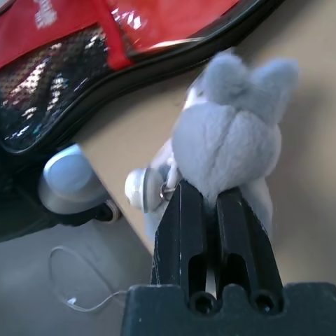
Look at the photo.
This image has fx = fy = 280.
Seen from the camera, pixel [218, 79] lies at a depth of 99 mm.
Seen from the camera, pixel [143, 190] lies at a depth of 112 mm.
Seen from the camera, pixel [19, 62] lies at a depth of 207 mm.
Seen from the camera, pixel [286, 278] lies at a depth of 147 mm.
